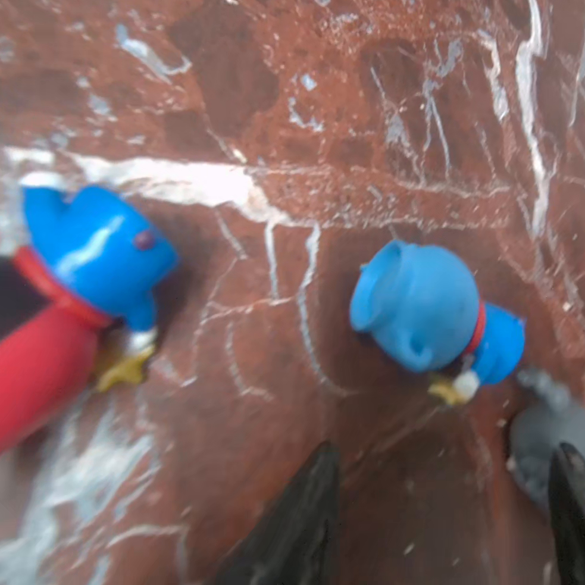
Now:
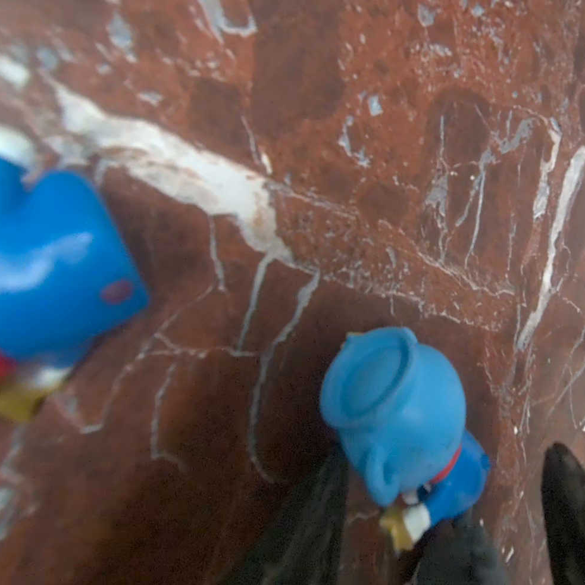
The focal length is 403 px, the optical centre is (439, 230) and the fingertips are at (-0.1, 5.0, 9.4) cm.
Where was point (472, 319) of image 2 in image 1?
[476, 222]
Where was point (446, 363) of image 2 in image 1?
[446, 253]
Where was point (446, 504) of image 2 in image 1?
[490, 364]
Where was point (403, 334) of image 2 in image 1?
[396, 242]
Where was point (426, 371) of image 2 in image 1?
[419, 259]
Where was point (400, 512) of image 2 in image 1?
[450, 381]
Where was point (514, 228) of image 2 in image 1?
[483, 134]
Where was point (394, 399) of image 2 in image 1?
[398, 287]
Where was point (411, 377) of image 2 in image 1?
[406, 266]
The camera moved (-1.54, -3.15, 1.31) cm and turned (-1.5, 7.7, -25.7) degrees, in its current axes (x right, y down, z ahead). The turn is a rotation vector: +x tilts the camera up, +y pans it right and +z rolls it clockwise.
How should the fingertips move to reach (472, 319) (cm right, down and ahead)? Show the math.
In image 1: (476, 222)
Lens distortion: small
With the camera's turn undone = (476, 222) rotated by (1.5, -7.7, 25.7) degrees = (426, 217)
Parallax in y = 217 − 319 = -102 px
Pixels from centre = 217 − 230 = -13 px
Depth = (focal length × move down − pixels from centre × move ahead) / parallax = (403 × (-3.15) − (-13) × 1.31) / (-102) = (-1269.45 − (-17.03)) / (-102) = -1252.42 / (-102) = 12.3 cm
Right of the camera ≈ 1.0 cm
Down from the camera ≈ 2.5 cm
Offset = (right, down, depth) − fingertips = (1.0, 2.5, 12.3) − (-0.1, 5.0, 9.4) = (1.1, -2.5, 2.9) cm
Between the fingers? no
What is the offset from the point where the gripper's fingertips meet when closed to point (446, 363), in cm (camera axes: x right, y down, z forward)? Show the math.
In image 1: (446, 253)
Lens distortion: small
With the camera's turn undone = (446, 253) rotated by (1.5, -7.7, 25.7) degrees = (385, 232)
Parallax in y = 232 − 363 = -131 px
Pixels from centre = 232 − 230 = 2 px
Depth = (focal length × move down − pixels from centre × move ahead) / parallax = (403 × (-3.15) − 2 × 1.31) / (-131) = (-1269.45 − 2.62) / (-131) = -1272.07 / (-131) = 9.7 cm
Right of the camera ≈ 0.2 cm
Down from the camera ≈ 3.0 cm
Offset = (right, down, depth) − fingertips = (0.2, 3.0, 9.7) − (-0.1, 5.0, 9.4) = (0.3, -2.0, 0.3) cm
Between the fingers? maybe
